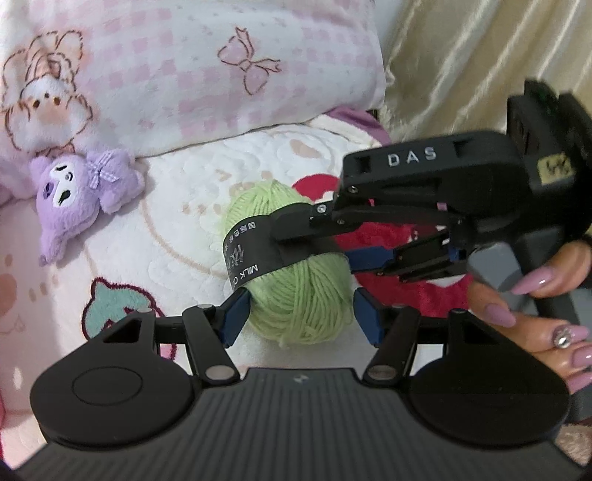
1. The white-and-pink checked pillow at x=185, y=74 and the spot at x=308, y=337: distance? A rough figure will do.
Somewhere around 25 centimeters.
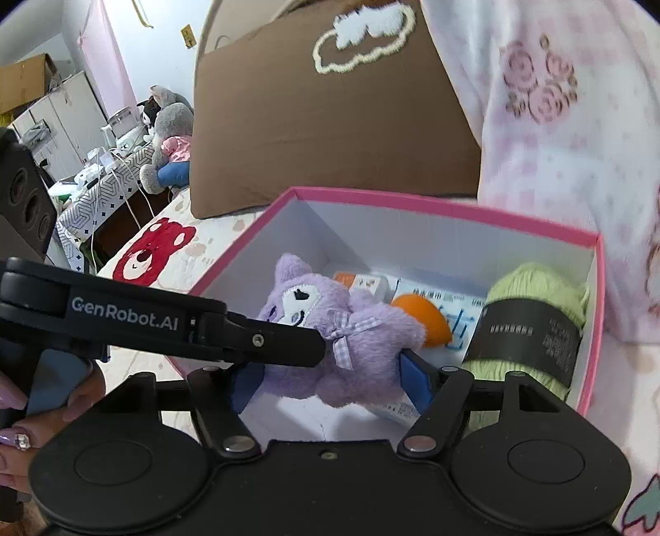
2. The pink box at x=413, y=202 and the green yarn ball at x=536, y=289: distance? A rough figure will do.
Somewhere around 11 centimeters.
